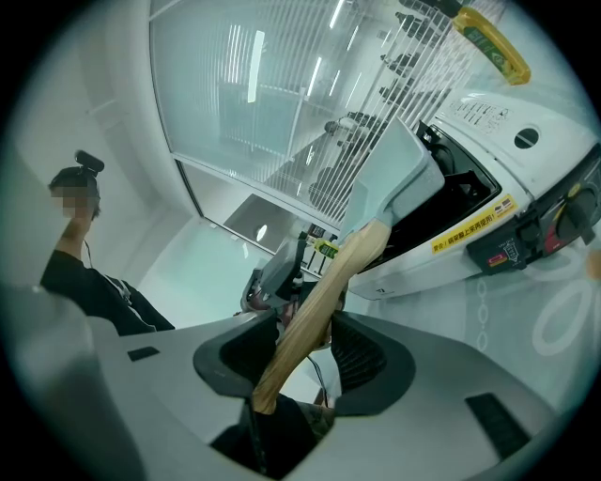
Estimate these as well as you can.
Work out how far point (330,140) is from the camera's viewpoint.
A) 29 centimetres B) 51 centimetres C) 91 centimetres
B) 51 centimetres
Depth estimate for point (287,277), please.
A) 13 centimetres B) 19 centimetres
A) 13 centimetres
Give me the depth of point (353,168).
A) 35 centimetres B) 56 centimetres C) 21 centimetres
B) 56 centimetres
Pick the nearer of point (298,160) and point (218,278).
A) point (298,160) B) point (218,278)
A) point (298,160)
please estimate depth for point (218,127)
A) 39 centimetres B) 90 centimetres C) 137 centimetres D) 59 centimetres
D) 59 centimetres
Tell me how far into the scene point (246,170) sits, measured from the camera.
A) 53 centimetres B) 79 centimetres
B) 79 centimetres
